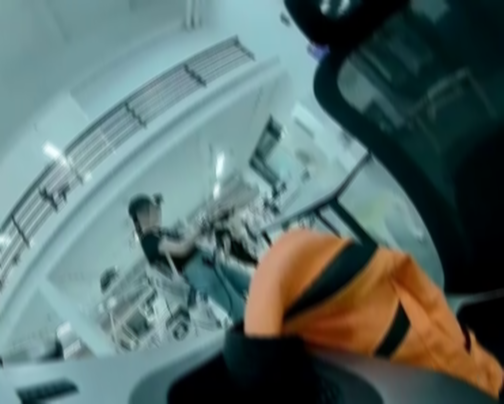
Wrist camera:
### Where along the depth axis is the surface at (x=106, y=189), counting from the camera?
about 2.24 meters

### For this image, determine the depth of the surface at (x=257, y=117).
about 4.70 meters

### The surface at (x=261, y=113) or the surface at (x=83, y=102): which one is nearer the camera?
the surface at (x=83, y=102)

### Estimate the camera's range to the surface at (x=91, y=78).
about 2.80 meters

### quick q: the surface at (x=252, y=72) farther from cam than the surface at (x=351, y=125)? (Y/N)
Y

